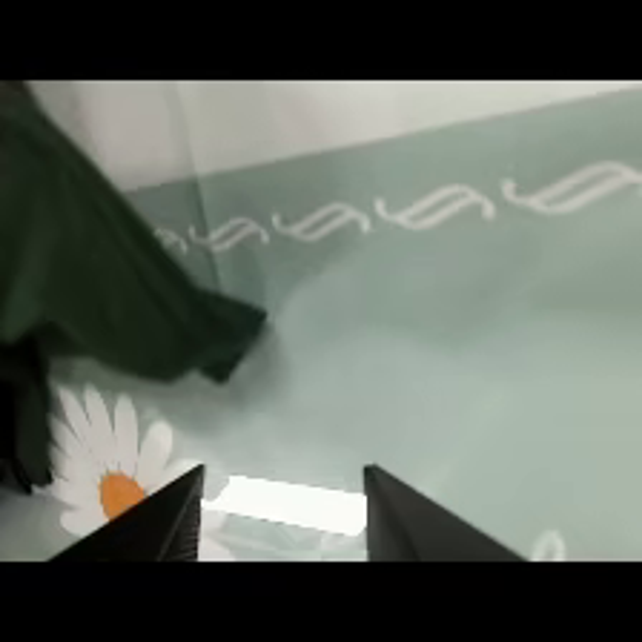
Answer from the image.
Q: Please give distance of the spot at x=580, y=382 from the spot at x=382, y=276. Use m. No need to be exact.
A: Approx. 0.06 m.
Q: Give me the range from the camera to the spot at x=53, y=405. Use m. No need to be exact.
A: Approx. 0.33 m.
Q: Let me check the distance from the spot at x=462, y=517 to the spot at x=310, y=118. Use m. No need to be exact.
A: Approx. 0.13 m.
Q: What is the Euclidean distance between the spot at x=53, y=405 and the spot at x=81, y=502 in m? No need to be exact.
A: Approx. 0.06 m.
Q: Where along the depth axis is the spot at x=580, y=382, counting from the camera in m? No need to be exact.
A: Approx. 0.17 m.
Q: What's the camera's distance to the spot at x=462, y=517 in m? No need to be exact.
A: Approx. 0.21 m.
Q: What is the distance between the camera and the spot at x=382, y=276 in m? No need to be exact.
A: Approx. 0.20 m.
